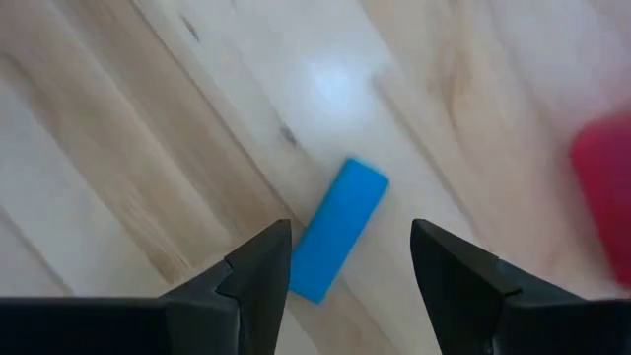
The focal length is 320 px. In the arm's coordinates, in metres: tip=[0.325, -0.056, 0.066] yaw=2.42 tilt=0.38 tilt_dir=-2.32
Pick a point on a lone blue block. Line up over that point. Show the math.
Lone blue block: at (338, 229)
Going straight down, the gripper lands at: (342, 217)
Error right in the picture ≈ -0.002 m
Error up in the picture ≈ -0.006 m
Picture right, in the arm's axes = (cos(yaw), sin(yaw)) = (cos(2.42), sin(2.42)) = (-0.751, 0.661)
Picture up, in the arm's axes = (-sin(yaw), cos(yaw)) = (-0.661, -0.751)
Move = error right × picture right + error up × picture up = -0.002 × (-0.751, 0.661) + (-0.006) × (-0.661, -0.751) = (0.005, 0.003) m
Goal = tip + move = (0.325, -0.056) + (0.005, 0.003) = (0.330, -0.053) m
Length of the move = √(0.005² + 0.003²) = 0.006 m
Lined up to begin with (within 0.02 m)? 0.006 < 0.02, so yes
